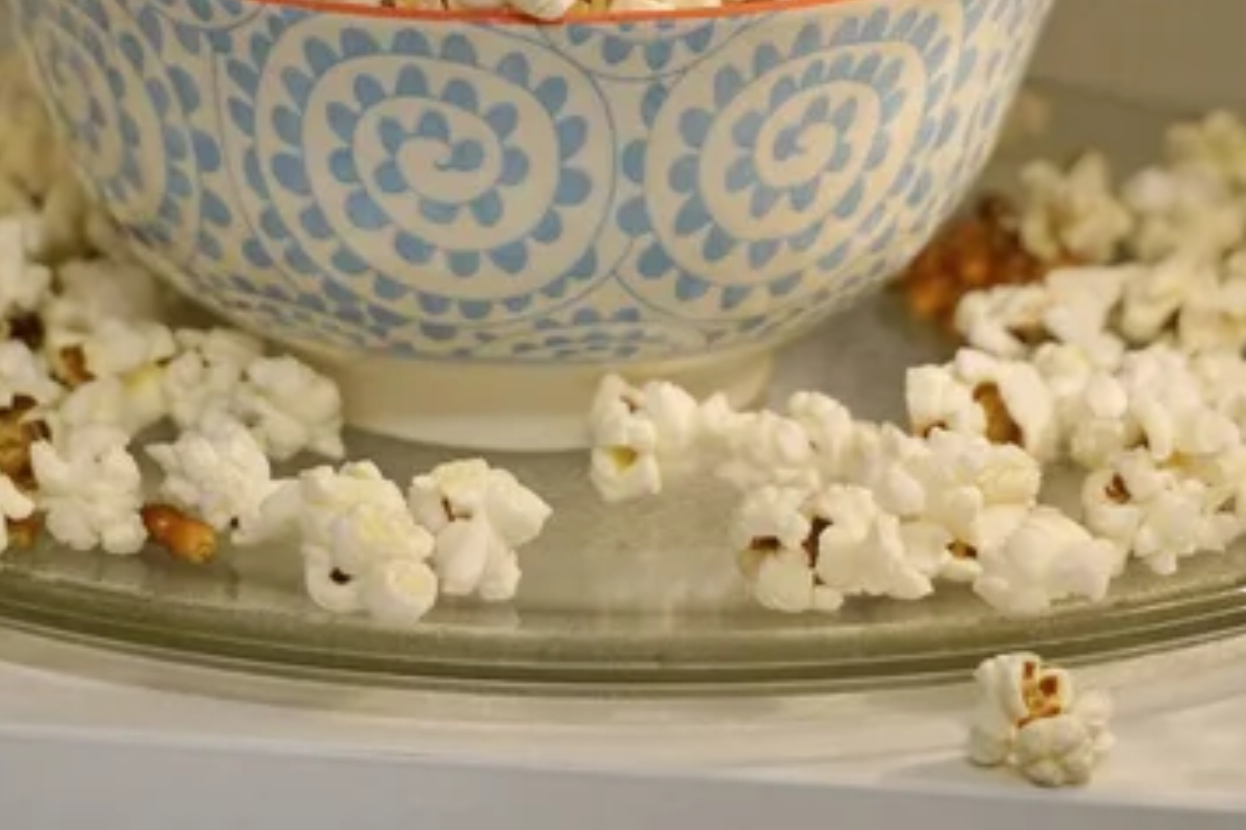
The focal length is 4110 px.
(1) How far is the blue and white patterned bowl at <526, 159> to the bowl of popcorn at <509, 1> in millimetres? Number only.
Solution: 22
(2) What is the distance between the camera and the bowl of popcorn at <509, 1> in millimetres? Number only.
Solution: 514
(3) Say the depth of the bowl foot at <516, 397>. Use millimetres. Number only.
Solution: 559
